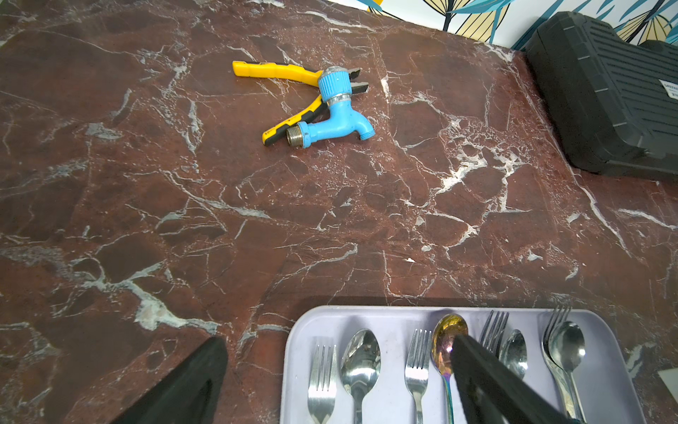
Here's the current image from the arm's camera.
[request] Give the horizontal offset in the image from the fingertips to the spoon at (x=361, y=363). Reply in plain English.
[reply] My estimate is 20 mm right.
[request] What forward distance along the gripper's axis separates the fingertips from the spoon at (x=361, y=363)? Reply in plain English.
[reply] 65 mm more.
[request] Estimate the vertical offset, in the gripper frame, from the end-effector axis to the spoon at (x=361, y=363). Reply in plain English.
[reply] Move 113 mm down.
